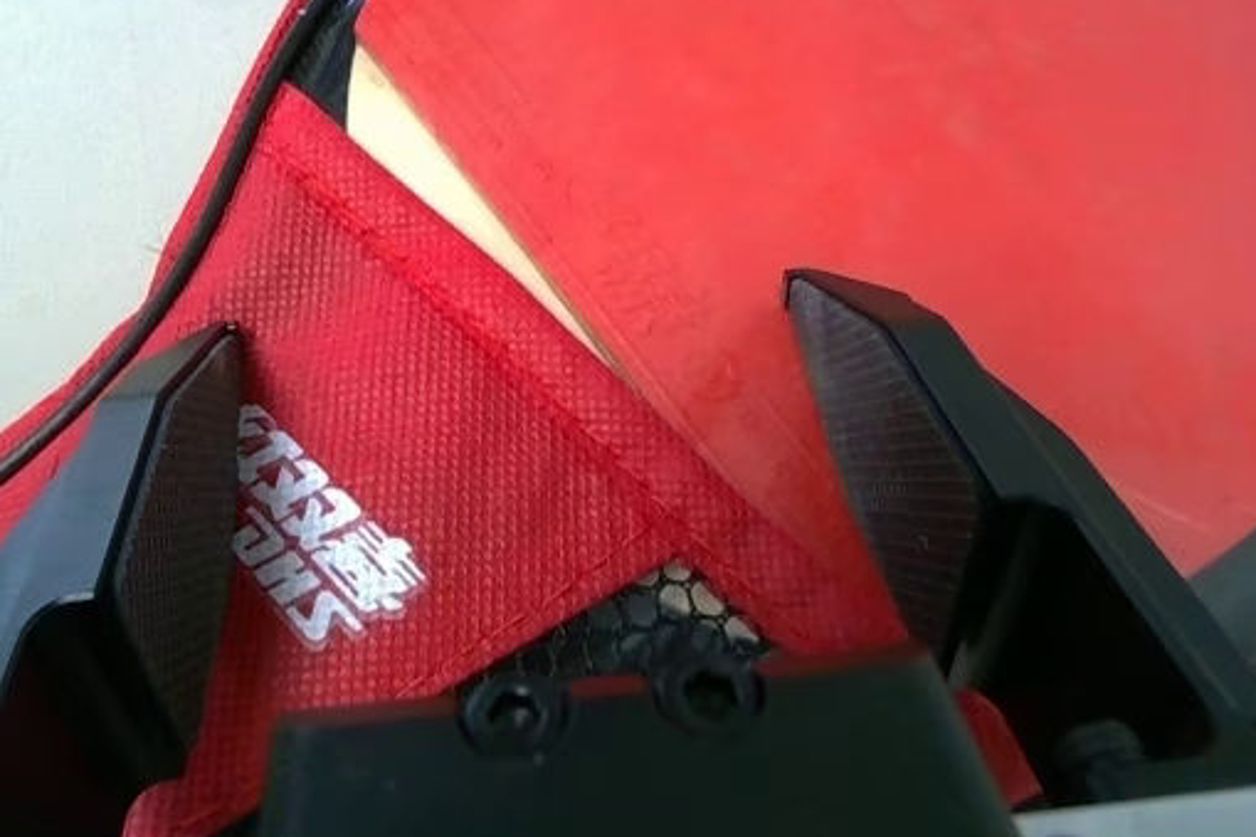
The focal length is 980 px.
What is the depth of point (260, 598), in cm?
10.7
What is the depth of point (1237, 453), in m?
0.12
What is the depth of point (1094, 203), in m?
0.12
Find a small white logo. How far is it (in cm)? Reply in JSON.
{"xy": [326, 566], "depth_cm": 10.6}
